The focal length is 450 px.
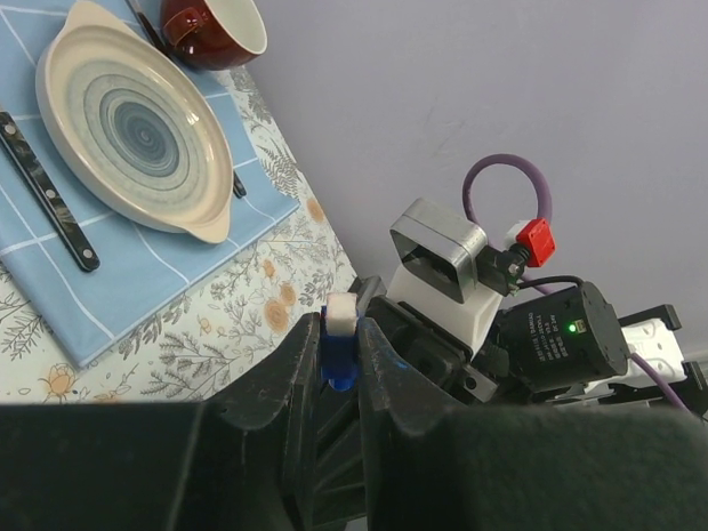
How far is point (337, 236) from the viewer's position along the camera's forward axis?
0.740 meters

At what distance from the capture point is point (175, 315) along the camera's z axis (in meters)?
0.369

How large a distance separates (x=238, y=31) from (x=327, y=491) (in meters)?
0.471

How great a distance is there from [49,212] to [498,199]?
55.0cm

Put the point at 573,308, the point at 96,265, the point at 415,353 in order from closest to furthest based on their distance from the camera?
the point at 415,353 < the point at 573,308 < the point at 96,265

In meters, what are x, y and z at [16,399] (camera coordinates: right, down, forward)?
(-0.194, 0.077, 0.249)

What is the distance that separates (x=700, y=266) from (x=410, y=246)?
0.605m

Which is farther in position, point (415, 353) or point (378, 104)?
point (378, 104)

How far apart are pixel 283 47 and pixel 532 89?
34.7 centimetres

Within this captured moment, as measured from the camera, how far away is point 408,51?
1.979ft

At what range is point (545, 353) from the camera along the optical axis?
0.257 meters

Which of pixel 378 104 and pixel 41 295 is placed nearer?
pixel 41 295

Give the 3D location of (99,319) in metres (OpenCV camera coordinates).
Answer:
(-0.174, 0.037, 0.299)

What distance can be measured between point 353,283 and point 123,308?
411mm

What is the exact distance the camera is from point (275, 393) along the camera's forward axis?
81 mm

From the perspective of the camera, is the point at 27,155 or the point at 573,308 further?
the point at 27,155

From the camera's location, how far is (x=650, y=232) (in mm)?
617

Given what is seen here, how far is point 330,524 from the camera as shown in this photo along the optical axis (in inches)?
8.70

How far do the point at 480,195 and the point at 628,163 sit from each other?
0.623ft

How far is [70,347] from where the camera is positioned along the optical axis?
27.7cm

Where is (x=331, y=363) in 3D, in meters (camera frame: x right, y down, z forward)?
(-0.007, 0.031, 0.142)

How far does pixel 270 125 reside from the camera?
0.627 metres

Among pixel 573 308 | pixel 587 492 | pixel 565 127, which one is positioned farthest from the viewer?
pixel 565 127
